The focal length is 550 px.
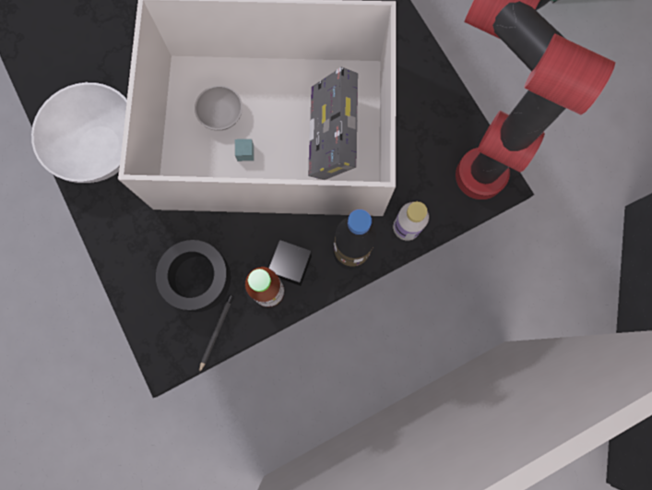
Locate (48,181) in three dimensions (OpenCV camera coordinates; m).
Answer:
(-0.831, -0.191, 1.645)

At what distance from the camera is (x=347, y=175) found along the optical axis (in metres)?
0.973

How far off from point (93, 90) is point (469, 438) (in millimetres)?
835

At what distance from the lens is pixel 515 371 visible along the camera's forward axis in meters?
1.103

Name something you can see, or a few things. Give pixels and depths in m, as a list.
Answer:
- pencil (216,331): 0.915 m
- bowl (81,132): 0.984 m
- bottle (410,221): 0.863 m

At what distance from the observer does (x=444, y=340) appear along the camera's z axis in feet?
5.124

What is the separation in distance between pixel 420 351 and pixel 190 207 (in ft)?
2.847

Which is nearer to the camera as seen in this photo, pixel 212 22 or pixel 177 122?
pixel 212 22

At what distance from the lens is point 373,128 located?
99.1cm

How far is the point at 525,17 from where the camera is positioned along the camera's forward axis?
651 mm

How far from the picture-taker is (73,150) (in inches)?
38.42

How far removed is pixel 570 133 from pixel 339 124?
107.8cm

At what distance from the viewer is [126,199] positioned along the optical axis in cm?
96.6

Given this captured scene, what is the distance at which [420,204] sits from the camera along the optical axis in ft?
2.806

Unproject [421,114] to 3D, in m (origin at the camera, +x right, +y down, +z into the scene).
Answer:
(0.173, -0.235, 1.000)

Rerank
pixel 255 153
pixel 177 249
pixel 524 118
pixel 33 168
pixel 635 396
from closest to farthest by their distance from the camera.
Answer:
pixel 635 396 < pixel 524 118 < pixel 177 249 < pixel 255 153 < pixel 33 168

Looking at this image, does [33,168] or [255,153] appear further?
[33,168]

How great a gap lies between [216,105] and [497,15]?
1.700 feet
